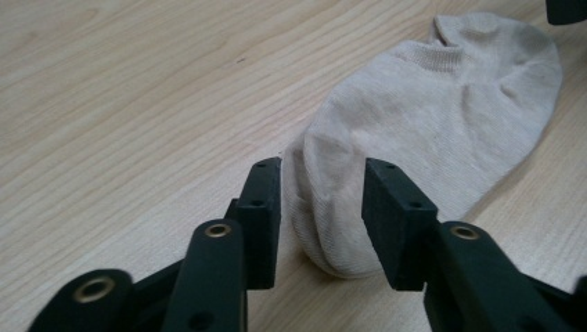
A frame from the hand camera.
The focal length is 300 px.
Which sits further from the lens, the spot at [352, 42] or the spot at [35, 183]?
That's the spot at [352, 42].

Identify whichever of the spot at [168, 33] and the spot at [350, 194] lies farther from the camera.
The spot at [168, 33] sits farther back.

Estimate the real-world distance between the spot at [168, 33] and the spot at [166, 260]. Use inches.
Roughly 6 inches.

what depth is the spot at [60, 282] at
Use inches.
5 inches, roughly.

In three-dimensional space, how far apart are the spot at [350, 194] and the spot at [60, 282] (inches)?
Around 5 inches, point to point.

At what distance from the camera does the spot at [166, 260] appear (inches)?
It's about 5 inches away.

